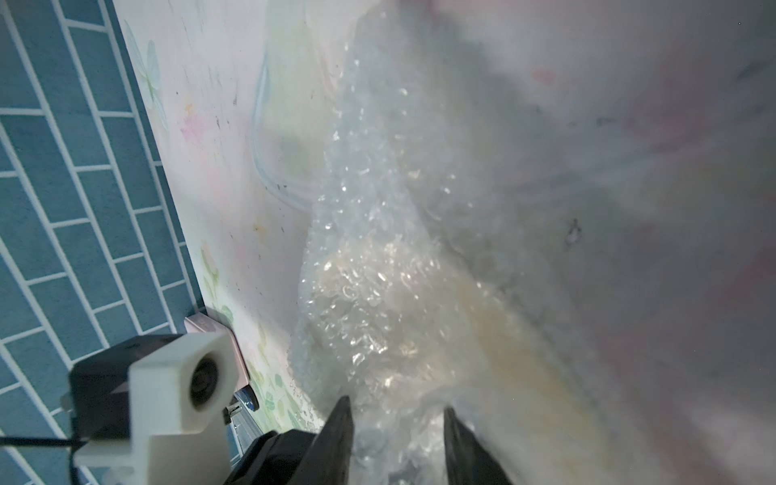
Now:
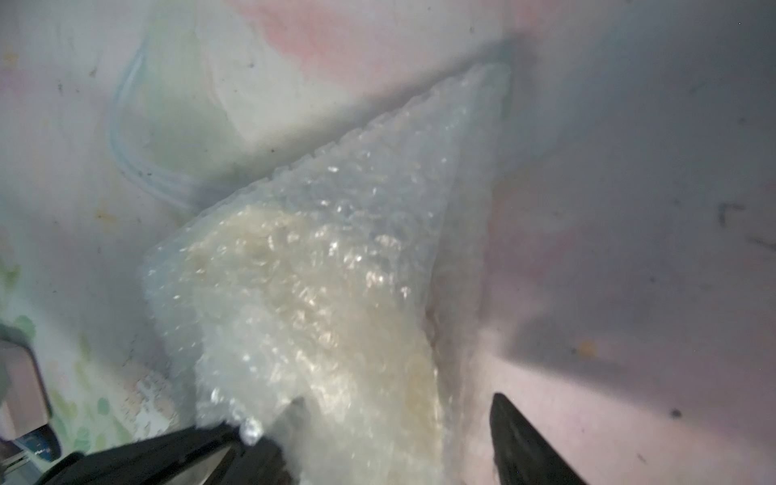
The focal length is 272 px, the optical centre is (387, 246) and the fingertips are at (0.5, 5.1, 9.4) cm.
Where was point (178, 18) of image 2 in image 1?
[288, 14]
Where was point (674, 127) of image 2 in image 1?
out of view
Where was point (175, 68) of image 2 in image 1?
[292, 71]
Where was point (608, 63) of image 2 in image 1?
out of view
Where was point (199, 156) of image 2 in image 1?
[321, 160]
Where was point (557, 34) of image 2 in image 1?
out of view
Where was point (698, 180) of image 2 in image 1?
out of view
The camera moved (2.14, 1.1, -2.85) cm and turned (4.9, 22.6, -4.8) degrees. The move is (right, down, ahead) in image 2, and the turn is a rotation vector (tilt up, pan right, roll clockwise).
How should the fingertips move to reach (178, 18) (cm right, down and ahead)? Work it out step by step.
Same point in image 1: (288, 14)
Lens distortion: small, but non-square pixels can throw off triangulation
Depth ≈ 14.1 cm
Right of the camera ≈ -10.9 cm
Down from the camera ≈ -11.0 cm
Offset = (right, down, depth) - fingertips = (-10.9, -11.0, 14.1) - (0.5, 5.1, 9.4) = (-11.4, -16.1, 4.7) cm
Between the fingers? no
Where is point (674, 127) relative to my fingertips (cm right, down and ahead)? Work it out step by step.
Same point in image 1: out of view, so can't triangulate
Depth ≈ 8.1 cm
Right of the camera ≈ 8.6 cm
Down from the camera ≈ -3.3 cm
Offset = (right, down, depth) - fingertips = (8.6, -3.3, 8.1) - (0.5, 5.1, 9.4) = (8.1, -8.4, -1.3) cm
Between the fingers? no
